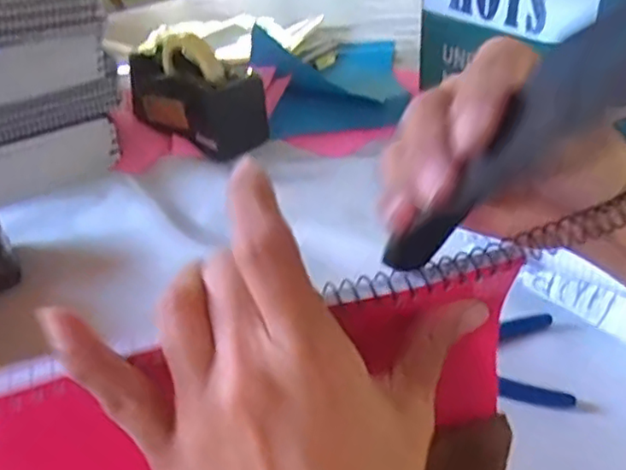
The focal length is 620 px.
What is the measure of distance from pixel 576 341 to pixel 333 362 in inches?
13.52

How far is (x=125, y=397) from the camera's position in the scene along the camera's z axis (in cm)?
19.0

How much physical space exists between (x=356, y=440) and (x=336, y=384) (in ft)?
0.06

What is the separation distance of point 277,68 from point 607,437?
591mm

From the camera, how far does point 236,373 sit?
7.15 inches

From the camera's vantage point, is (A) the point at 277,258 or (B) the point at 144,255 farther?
(B) the point at 144,255

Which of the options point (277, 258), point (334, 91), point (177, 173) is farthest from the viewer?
point (334, 91)

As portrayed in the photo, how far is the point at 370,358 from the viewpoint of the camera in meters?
0.21

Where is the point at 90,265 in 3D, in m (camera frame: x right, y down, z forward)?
(-0.217, 0.030, 0.608)

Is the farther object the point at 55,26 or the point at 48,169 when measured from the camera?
the point at 48,169

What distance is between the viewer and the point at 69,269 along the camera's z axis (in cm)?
60.3

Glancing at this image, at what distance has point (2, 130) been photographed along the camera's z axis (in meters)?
0.67

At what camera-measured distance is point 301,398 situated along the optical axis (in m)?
0.18

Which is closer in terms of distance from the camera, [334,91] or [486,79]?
[486,79]

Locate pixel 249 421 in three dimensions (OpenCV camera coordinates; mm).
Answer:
(-18, 53, 178)

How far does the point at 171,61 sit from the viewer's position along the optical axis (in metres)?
0.75

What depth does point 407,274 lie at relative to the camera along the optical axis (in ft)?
0.71

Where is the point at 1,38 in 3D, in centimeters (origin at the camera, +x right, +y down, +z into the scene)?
(-30.4, -19.2, 60.7)

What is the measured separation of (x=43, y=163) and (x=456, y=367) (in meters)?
0.60

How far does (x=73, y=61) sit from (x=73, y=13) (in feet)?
0.19

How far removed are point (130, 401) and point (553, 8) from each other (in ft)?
1.73

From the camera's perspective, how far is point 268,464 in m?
0.18

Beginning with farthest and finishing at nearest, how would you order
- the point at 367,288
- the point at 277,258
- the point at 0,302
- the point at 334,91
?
the point at 334,91 → the point at 0,302 → the point at 367,288 → the point at 277,258
